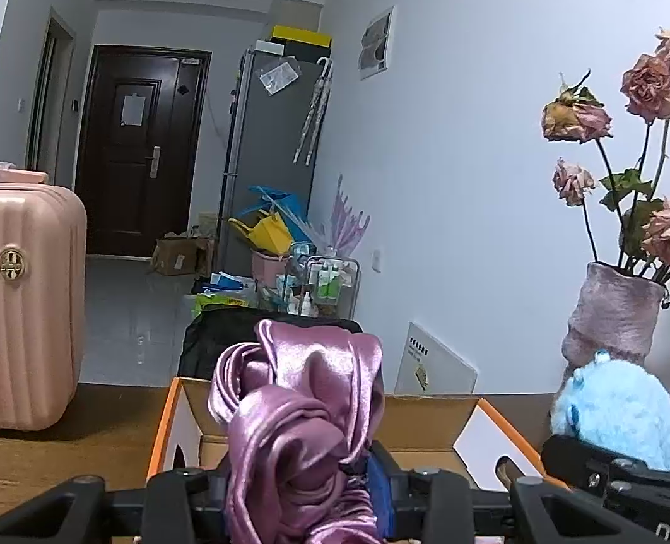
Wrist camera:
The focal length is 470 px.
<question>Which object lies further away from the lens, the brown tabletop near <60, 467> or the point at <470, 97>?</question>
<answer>The point at <470, 97></answer>
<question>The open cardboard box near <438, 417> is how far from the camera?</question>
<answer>0.49 m</answer>
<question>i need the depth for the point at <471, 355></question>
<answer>1.29 m</answer>
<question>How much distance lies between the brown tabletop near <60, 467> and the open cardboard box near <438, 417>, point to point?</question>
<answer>0.39 m</answer>
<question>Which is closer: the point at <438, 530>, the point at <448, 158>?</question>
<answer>The point at <438, 530></answer>
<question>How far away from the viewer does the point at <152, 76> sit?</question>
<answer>4.14 m</answer>
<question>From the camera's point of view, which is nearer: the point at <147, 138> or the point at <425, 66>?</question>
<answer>The point at <425, 66></answer>
